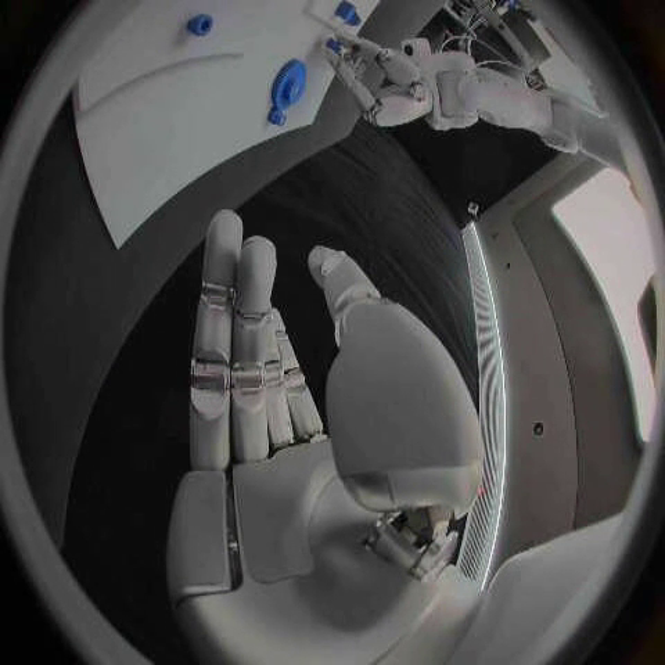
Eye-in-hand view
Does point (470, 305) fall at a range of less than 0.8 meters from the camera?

No

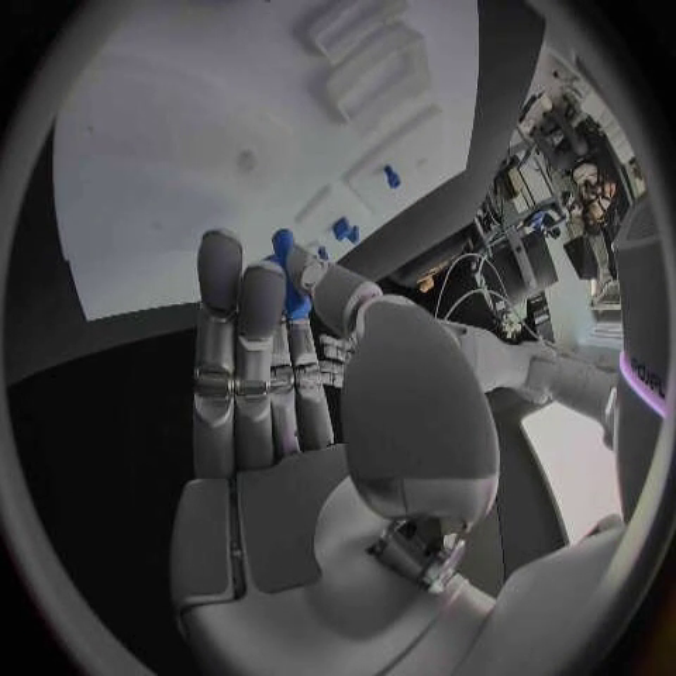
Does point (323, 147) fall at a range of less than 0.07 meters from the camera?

No

